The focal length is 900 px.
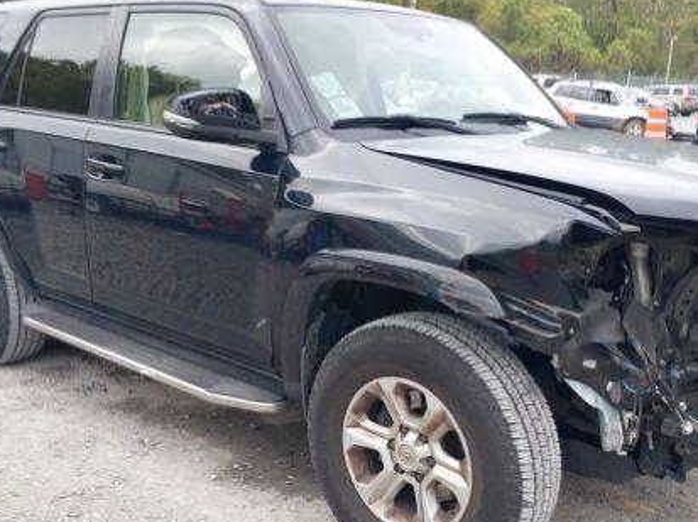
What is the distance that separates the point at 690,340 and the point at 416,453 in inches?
36.5

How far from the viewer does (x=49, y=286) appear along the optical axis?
14.7 feet

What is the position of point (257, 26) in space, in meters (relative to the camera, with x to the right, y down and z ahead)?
(-0.35, -0.89, 3.47)

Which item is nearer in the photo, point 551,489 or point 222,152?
point 551,489

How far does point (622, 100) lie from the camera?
28049mm

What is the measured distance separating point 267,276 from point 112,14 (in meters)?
1.62

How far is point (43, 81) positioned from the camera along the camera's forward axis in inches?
175

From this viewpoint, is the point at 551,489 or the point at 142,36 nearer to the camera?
the point at 551,489

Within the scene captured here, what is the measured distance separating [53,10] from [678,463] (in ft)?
11.6

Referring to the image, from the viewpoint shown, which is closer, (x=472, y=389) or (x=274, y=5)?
(x=472, y=389)

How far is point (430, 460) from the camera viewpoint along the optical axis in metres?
2.86

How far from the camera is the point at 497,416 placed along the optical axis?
2.61 metres

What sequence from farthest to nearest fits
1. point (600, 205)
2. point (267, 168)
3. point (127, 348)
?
point (127, 348)
point (267, 168)
point (600, 205)

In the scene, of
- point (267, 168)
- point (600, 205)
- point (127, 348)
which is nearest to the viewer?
point (600, 205)

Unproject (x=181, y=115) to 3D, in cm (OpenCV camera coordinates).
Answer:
(-59, -51, 321)

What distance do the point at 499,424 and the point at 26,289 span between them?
9.72ft

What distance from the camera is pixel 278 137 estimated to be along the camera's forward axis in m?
3.25

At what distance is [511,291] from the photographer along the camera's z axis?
2.60 m

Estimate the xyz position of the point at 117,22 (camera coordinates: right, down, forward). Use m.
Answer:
(-1.03, -1.05, 4.05)

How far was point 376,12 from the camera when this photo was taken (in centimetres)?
399

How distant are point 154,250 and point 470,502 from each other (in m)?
1.74

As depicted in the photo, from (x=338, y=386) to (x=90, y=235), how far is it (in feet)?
5.34

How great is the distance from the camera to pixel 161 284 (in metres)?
3.76
